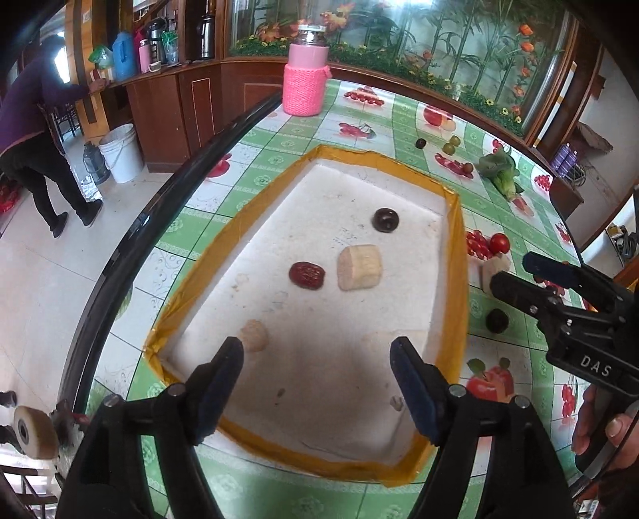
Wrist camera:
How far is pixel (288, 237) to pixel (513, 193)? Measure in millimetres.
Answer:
444 mm
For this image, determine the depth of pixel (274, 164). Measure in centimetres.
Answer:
29.3 cm
